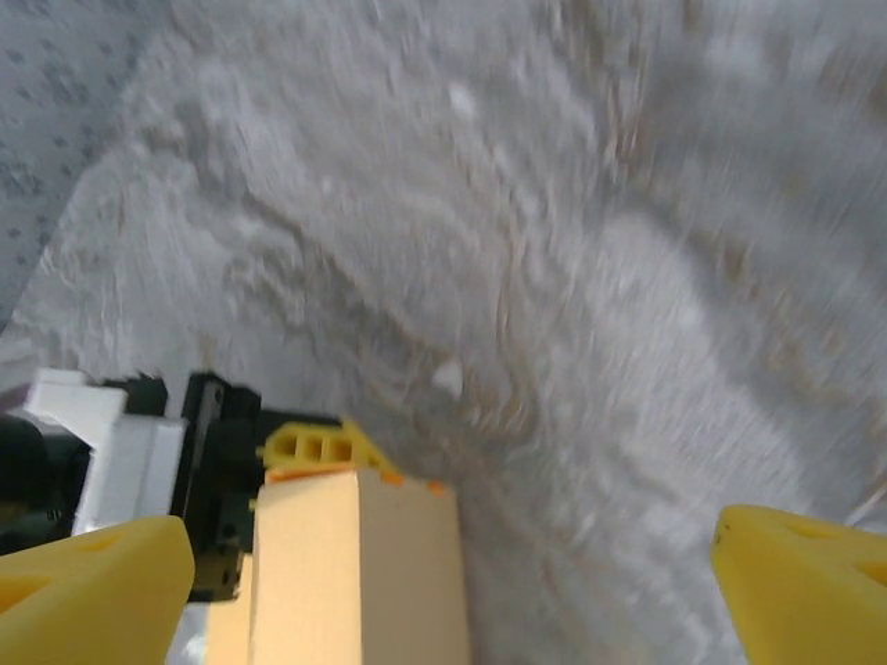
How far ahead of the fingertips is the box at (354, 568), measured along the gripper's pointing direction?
Approximately 61 mm.
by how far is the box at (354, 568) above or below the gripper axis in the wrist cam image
Down by 77 mm.
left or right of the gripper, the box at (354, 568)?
Left.
